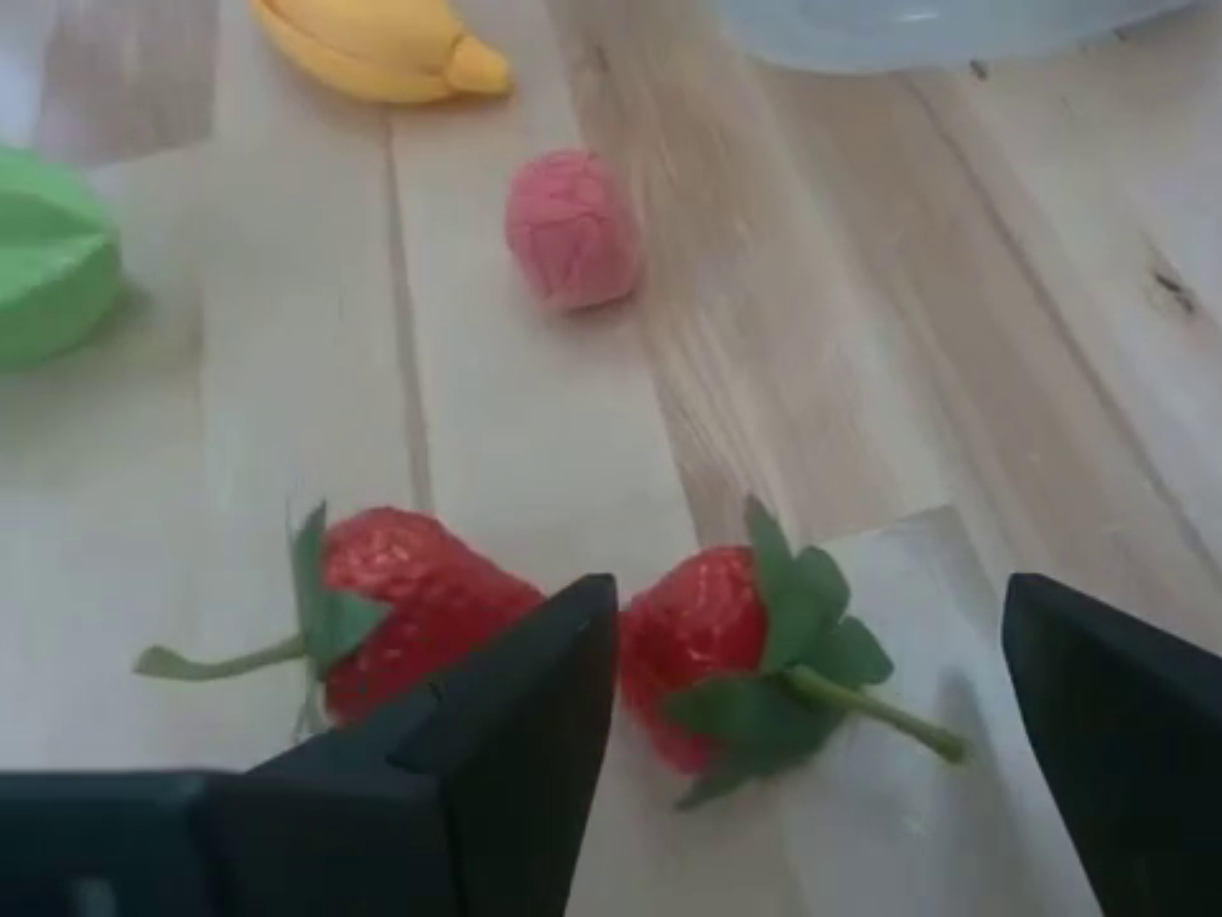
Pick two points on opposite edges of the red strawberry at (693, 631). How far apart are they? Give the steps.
True size ≈ 2.8 cm
Opposite edges: (646, 726), (735, 548)
Size in pixels = √((735 − 646)² + (726 − 548)²) = 199 px
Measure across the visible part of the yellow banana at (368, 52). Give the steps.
True size ≈ 5.0 cm
Opposite edges: (281, 52), (495, 52)
Size in pixels = 495 − 281 = 214 px
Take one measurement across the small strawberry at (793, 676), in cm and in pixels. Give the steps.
True size ≈ 3.6 cm
Opposite edges: (672, 764), (864, 625)
Size in pixels = √((864 − 672)² + (764 − 625)²) = 237 px
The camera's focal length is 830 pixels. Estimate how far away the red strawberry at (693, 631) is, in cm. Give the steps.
Depth = focal length × true size / size in pixels = 830 × 2.8 / 199 = 11.7 cm
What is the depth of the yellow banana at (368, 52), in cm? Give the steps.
Depth = focal length × true size / size in pixels = 830 × 5.0 / 214 = 19.4 cm
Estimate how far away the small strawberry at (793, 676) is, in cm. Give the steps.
Depth = focal length × true size / size in pixels = 830 × 3.6 / 237 = 12.6 cm
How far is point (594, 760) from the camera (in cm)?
9.3
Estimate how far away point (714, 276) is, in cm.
16.9
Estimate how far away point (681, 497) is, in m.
0.146
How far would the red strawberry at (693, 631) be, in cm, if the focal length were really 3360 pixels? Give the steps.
Depth = focal length × true size / size in pixels = 3360 × 2.8 / 199 = 47.3 cm
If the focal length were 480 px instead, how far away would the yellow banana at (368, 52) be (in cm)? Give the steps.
Depth = focal length × true size / size in pixels = 480 × 5.0 / 214 = 11.2 cm
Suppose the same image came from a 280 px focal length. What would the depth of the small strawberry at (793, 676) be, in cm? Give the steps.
Depth = focal length × true size / size in pixels = 280 × 3.6 / 237 = 4.3 cm
